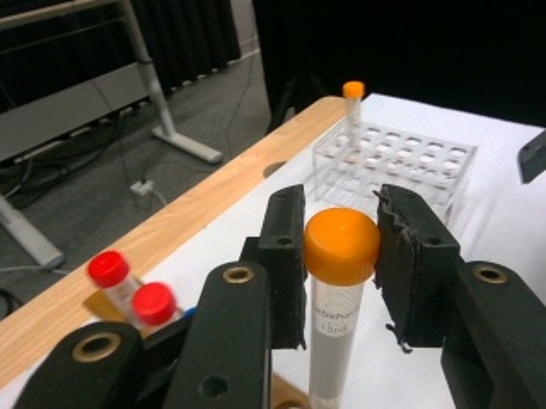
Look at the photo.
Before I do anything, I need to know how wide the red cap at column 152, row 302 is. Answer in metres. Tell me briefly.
Somewhere near 0.021 m.

